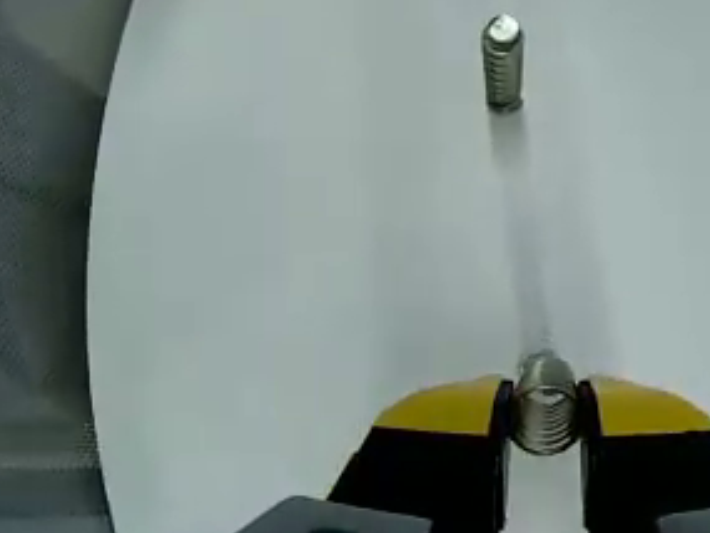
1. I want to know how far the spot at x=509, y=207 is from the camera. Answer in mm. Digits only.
212
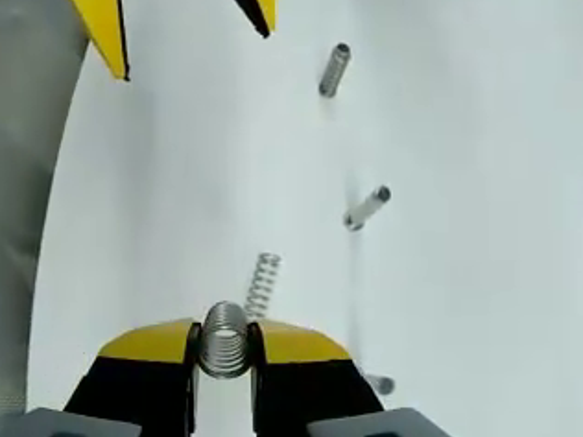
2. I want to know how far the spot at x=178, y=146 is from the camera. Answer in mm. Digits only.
292
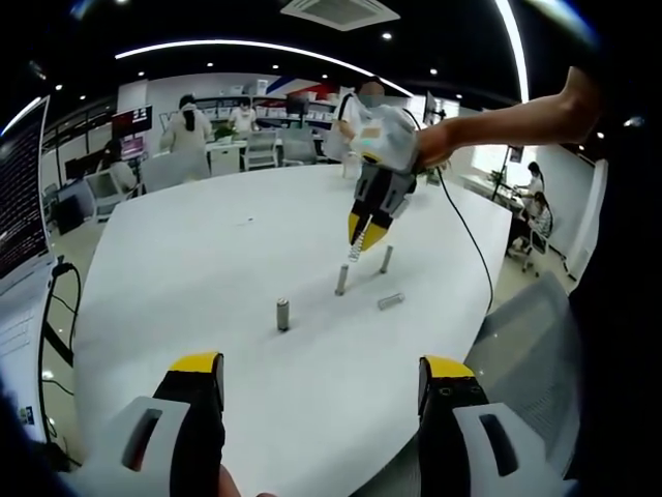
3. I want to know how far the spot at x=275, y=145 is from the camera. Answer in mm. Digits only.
2783
